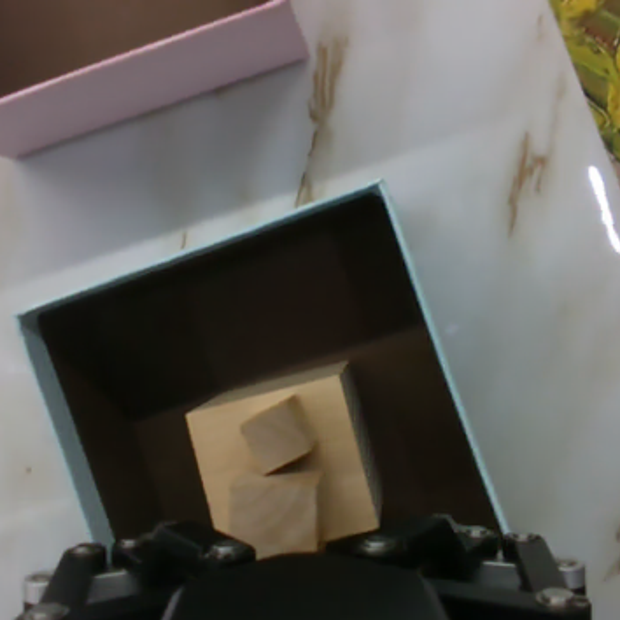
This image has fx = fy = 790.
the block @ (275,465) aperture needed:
2.3 centimeters
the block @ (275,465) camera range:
27.5 centimeters
